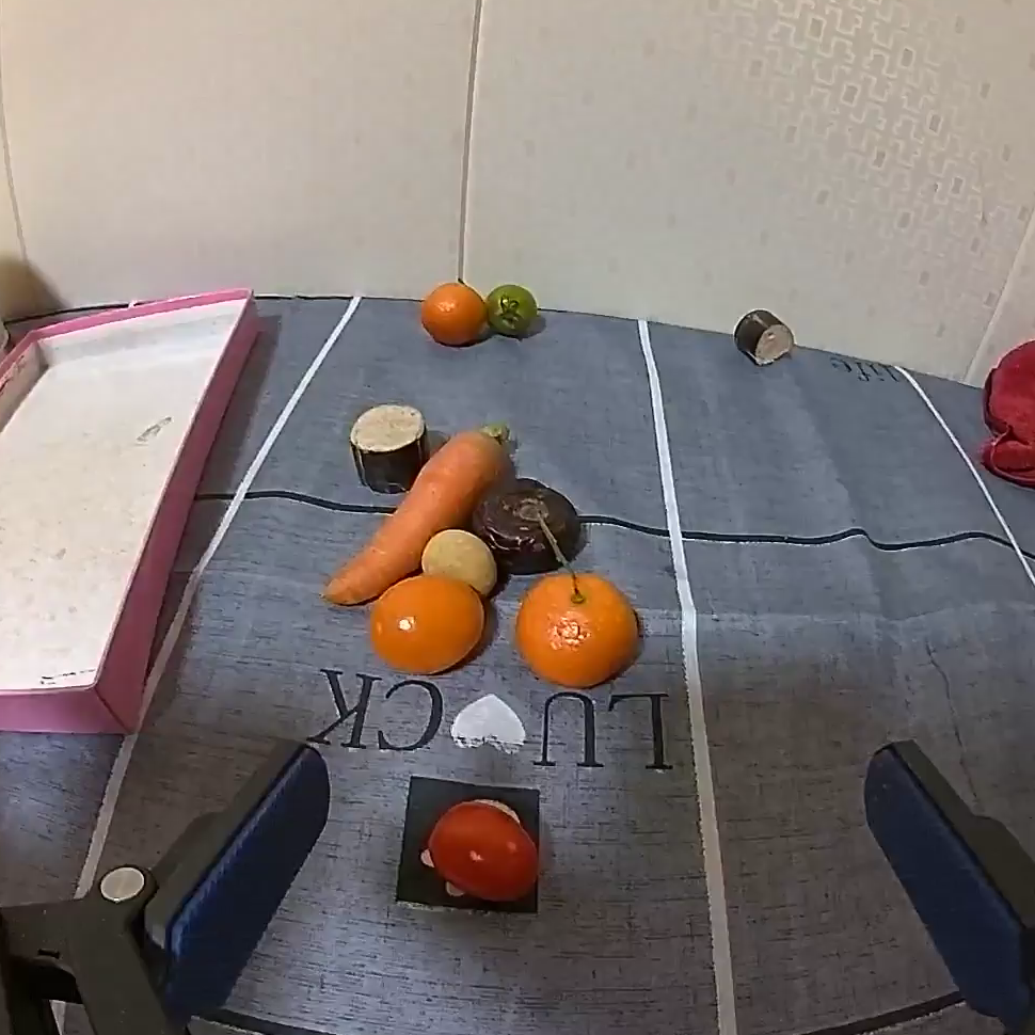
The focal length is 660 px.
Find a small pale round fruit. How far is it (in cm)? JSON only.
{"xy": [461, 560], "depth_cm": 23.1}
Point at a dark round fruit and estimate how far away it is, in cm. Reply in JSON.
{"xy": [527, 528], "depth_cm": 24.9}
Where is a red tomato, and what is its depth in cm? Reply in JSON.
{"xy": [484, 852], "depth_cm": 16.0}
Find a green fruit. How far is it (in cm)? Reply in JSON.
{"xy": [511, 309], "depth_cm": 37.2}
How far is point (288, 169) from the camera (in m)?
0.34
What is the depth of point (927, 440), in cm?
37.0
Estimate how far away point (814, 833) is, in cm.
19.3
